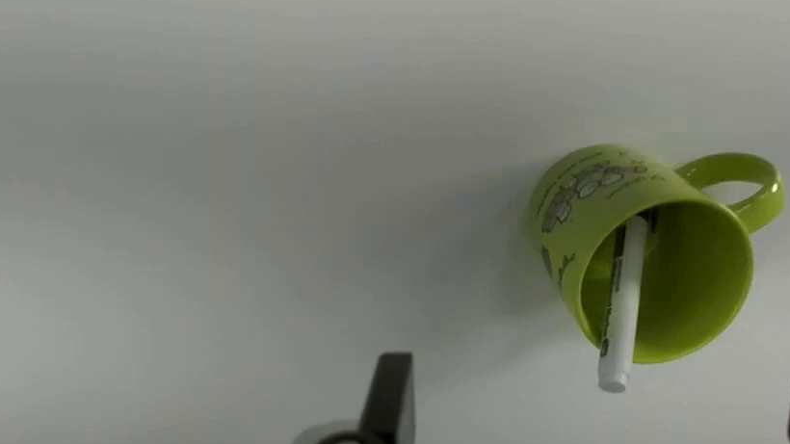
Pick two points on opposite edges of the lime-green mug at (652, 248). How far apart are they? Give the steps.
Real size ≈ 9.6 cm
Opposite edges: (645, 362), (659, 162)
Size in pixels = √((659 − 645)² + (362 − 162)²) = 200 px
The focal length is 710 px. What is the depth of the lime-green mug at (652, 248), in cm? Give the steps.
Depth = focal length × real size ÷ size in pixels = 710 × 9.6 ÷ 200 = 34.1 cm
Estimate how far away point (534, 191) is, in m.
0.389
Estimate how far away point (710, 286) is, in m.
0.346
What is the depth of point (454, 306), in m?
0.414
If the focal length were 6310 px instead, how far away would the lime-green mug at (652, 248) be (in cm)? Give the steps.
Depth = focal length × real size ÷ size in pixels = 6310 × 9.6 ÷ 200 = 302.9 cm
